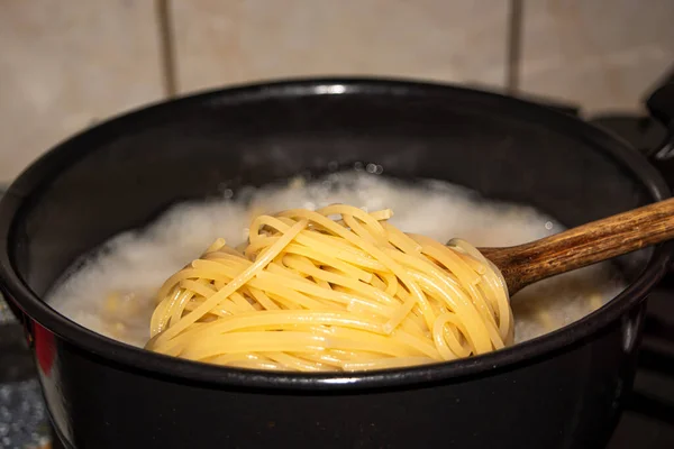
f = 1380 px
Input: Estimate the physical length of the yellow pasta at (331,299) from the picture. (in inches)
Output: 4.2
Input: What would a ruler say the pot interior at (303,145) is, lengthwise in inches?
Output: 9.0
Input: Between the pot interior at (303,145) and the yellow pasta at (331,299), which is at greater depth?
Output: pot interior
